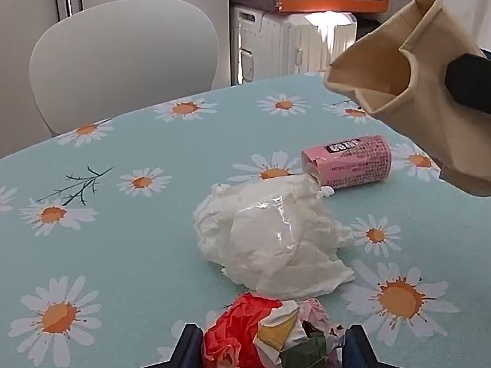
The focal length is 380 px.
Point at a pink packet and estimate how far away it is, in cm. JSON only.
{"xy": [347, 162], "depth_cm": 27.0}
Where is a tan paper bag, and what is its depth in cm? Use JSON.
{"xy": [433, 109], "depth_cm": 11.3}
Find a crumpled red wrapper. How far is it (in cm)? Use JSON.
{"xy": [272, 363], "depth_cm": 10.6}
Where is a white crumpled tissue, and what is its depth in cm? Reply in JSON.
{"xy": [272, 233], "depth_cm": 19.3}
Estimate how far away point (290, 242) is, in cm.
19.2
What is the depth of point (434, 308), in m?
0.208
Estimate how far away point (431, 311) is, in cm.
20.6
